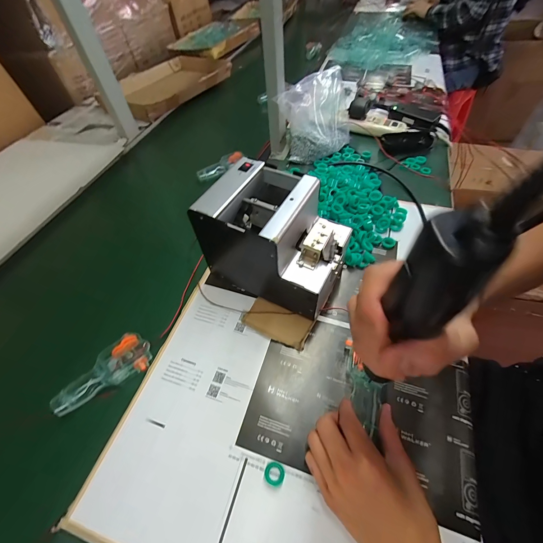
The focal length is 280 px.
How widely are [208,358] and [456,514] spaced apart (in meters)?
0.316

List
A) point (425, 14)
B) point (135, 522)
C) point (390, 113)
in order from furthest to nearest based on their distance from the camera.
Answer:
point (425, 14)
point (390, 113)
point (135, 522)

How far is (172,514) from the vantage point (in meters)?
0.282

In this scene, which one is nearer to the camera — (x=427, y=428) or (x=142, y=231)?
(x=427, y=428)

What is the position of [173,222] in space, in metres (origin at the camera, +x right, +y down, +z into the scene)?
(-0.319, -0.161, 0.894)

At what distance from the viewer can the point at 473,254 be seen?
117 mm

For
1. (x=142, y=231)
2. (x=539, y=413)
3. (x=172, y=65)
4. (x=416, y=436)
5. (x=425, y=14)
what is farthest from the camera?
(x=425, y=14)

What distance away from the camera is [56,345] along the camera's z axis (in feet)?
2.474

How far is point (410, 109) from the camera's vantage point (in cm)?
69.2

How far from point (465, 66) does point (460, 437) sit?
5.313 feet

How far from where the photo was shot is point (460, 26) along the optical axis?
1.132 meters

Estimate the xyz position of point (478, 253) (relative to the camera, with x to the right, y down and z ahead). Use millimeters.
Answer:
(88, -8, 117)

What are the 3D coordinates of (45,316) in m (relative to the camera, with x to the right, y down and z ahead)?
(-0.620, 0.124, 0.756)

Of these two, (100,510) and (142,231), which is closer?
(100,510)

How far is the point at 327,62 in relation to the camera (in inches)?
39.55

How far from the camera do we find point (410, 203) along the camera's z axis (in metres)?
0.535

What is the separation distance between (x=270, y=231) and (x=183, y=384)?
0.750 ft

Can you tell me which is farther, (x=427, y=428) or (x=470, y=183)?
(x=470, y=183)

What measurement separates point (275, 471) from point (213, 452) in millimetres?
73

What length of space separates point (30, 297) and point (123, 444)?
65.3cm

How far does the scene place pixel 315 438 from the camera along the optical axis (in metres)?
0.290

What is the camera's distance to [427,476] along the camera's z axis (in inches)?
11.52

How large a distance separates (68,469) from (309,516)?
66.1 centimetres
